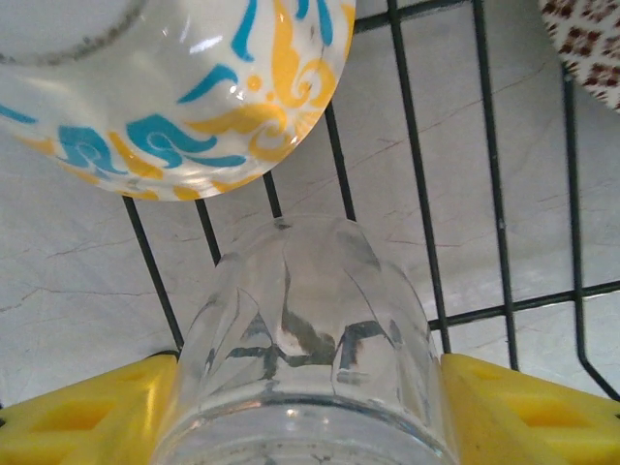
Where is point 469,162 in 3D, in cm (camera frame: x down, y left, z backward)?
(-2.9, -6.6, -15.1)

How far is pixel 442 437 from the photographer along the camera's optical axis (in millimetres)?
66

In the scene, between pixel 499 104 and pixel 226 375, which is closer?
pixel 226 375

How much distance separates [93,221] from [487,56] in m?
0.171

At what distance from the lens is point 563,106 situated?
14.5 cm

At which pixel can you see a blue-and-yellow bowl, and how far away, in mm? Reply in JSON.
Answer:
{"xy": [174, 97], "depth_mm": 80}

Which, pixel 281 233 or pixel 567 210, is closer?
pixel 281 233

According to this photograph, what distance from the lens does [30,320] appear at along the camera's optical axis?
0.565 ft

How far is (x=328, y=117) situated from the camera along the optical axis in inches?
5.82

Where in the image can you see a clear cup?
(305, 329)

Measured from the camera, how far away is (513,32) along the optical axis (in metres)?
0.139

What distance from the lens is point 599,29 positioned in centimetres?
10.3

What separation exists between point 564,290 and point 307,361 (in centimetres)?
14.9

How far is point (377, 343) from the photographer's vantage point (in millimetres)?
73

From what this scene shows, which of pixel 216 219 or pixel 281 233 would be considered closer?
pixel 281 233

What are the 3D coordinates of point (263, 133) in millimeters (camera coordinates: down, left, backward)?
(-27, 11, -104)

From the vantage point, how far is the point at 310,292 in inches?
3.27

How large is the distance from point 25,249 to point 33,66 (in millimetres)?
124
